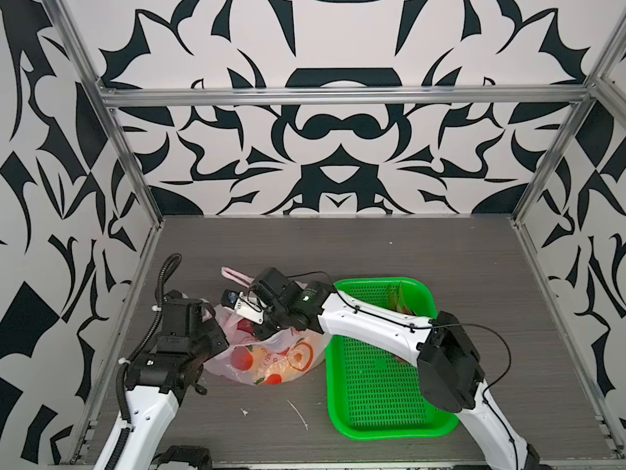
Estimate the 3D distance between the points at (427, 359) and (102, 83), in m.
0.979
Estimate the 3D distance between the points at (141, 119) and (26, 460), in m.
0.814
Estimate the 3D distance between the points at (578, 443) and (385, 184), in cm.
81.4
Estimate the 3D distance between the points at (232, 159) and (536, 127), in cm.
85.5
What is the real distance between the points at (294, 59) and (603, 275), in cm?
90.3
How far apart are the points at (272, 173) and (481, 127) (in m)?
0.608
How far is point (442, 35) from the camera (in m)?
0.871
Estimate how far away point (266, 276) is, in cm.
68.5
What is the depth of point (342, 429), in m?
0.747
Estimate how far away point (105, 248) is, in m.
1.012
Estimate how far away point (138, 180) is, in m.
1.142
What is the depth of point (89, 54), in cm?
89.9
